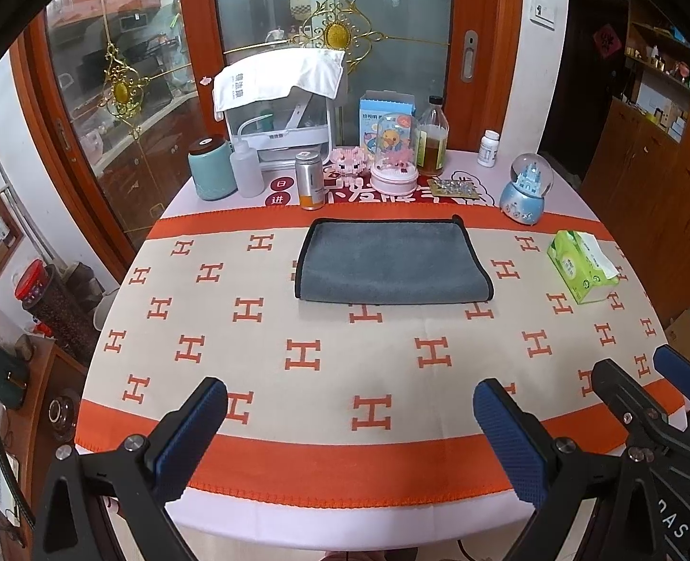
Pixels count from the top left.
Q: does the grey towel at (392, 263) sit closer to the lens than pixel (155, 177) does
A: yes
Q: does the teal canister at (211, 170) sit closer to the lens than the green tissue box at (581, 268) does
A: no
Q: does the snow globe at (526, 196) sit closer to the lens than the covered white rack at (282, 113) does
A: yes
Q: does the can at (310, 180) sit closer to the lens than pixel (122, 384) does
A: no
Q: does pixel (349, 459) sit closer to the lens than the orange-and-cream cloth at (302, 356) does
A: yes
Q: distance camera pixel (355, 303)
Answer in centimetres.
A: 42.2 centimetres
